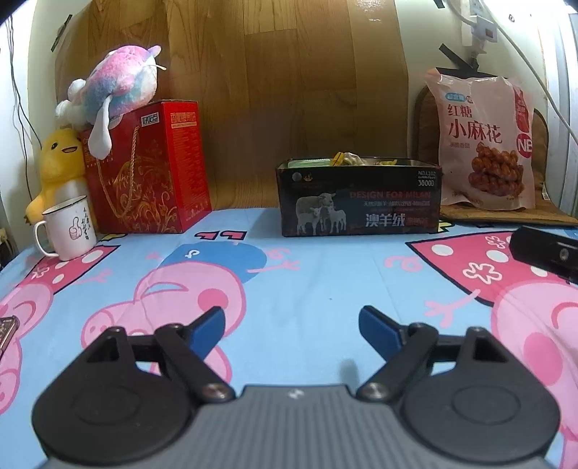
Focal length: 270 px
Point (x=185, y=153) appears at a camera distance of 35.2 centimetres.
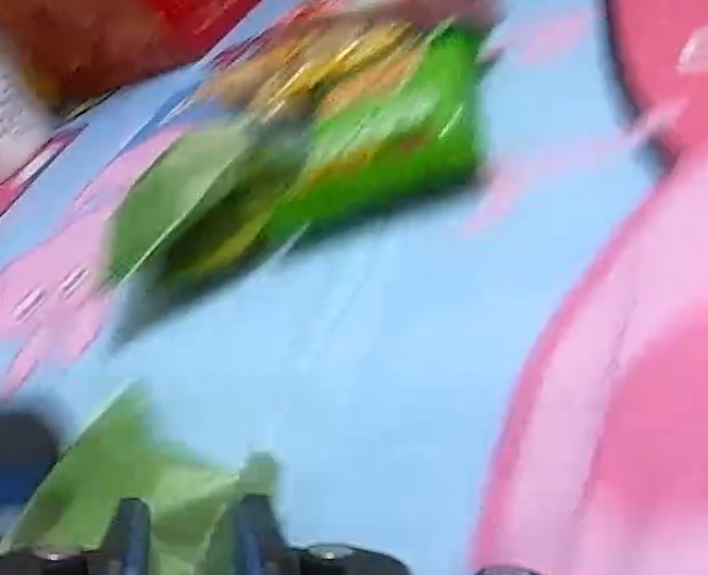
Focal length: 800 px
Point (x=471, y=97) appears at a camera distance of 22.5 centimetres.
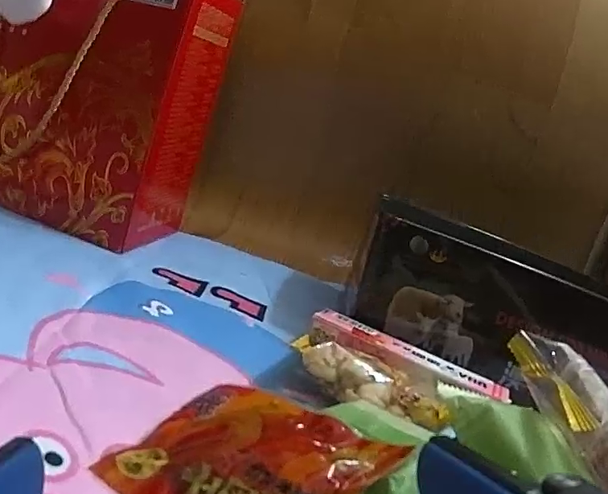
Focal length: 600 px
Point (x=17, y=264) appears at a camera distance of 30.3 centimetres.
